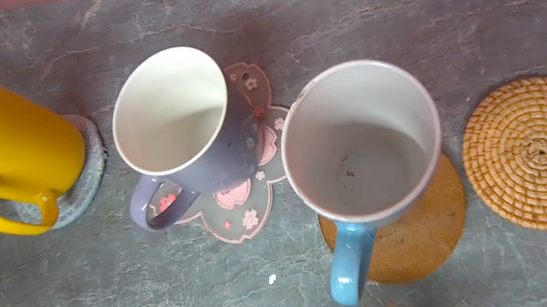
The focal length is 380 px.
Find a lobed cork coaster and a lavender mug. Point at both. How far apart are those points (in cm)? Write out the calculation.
Lobed cork coaster: pixel (417, 241), depth ≈ 27.4 cm
Lavender mug: pixel (197, 162), depth ≈ 24.4 cm
Gap in the image plane ≈ 16.0 cm
Depth gap = 27.4 - 24.4 = 3.0 cm
Total distance = sqrt(gap in the image plane^2 + depth gap^2) = sqrt(16.0^2 + 3.0^2) = 16.3 cm
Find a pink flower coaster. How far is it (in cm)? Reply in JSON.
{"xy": [235, 211], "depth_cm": 32.1}
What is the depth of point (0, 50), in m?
0.438
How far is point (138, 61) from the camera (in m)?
0.389
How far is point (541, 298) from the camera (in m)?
0.258
